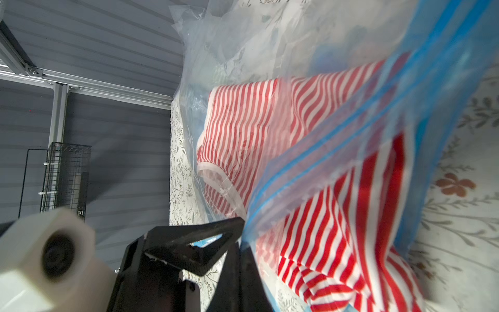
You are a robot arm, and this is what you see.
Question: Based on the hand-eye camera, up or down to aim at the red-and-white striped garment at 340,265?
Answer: down

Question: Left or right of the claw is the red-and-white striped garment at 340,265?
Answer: right

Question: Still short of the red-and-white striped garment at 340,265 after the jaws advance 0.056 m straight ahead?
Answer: no

